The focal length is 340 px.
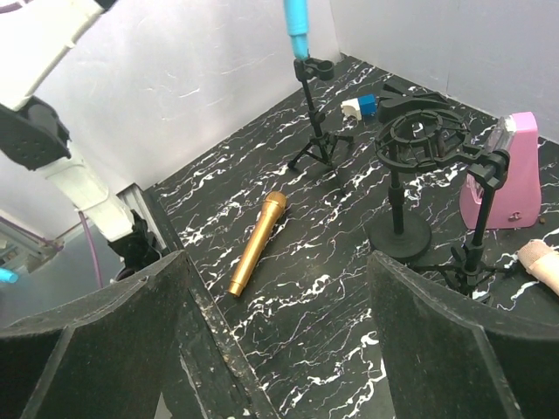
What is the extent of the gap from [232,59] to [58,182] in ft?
1.855

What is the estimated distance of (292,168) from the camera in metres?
0.821

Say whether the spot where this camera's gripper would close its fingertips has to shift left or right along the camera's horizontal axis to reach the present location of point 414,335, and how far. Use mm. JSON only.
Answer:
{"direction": "right", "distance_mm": 39}

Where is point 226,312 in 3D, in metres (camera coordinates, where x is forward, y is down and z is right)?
(0.646, 0.189, -0.101)

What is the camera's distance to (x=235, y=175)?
2.846ft

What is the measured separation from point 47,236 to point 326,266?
769 mm

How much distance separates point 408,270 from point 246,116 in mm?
952

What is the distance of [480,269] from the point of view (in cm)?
46.2

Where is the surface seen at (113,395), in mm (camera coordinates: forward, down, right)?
(83, 45, -41)

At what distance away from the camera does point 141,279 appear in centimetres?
10.6

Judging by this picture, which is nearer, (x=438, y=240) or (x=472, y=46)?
(x=438, y=240)

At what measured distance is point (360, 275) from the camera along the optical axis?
609 mm

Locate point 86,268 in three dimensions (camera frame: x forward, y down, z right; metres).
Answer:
(0.831, 0.136, -0.472)

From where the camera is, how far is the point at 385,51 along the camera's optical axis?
897mm

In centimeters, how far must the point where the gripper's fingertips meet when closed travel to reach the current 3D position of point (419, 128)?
29.2

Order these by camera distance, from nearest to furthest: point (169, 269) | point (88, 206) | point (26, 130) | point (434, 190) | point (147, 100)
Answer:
point (169, 269), point (26, 130), point (88, 206), point (434, 190), point (147, 100)

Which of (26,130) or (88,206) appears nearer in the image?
(26,130)

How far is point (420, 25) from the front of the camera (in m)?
0.757

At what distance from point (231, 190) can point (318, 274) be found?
32.5cm

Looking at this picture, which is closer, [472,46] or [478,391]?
[478,391]

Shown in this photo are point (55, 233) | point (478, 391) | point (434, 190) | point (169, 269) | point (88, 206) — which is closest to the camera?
point (478, 391)

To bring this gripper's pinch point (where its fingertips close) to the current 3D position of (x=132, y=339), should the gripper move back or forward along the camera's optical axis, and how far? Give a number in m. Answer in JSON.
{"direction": "back", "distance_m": 0.056}

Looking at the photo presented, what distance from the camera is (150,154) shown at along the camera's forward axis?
0.937 meters

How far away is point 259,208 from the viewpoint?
2.545 feet

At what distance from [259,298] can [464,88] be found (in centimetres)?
63.6

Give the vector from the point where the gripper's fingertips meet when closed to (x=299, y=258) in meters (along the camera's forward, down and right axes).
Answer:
(0.518, 0.069, 0.039)

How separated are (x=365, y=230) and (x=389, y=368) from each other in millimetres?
558
